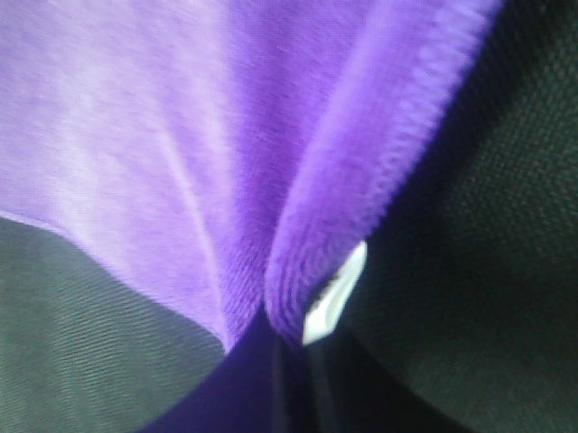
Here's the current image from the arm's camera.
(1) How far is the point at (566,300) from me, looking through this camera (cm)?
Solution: 9.8
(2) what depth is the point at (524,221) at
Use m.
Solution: 0.099
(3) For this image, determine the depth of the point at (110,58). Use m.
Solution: 0.152
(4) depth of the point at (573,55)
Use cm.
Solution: 8.8
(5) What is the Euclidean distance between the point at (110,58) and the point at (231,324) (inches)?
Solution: 3.8
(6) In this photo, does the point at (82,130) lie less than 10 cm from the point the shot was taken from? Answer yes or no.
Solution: no
